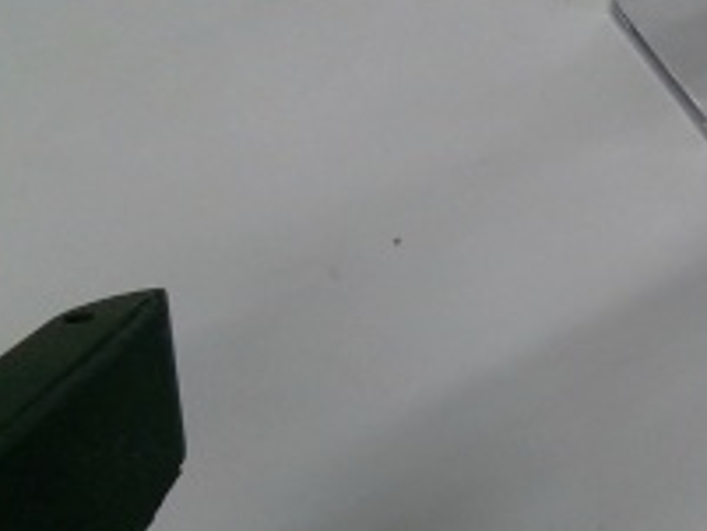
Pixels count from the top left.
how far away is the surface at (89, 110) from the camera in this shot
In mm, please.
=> 192
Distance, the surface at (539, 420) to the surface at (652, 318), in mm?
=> 38
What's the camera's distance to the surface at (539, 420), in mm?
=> 161
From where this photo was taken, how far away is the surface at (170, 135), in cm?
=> 19.0
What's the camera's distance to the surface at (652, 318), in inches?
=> 6.8
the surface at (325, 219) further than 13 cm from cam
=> yes
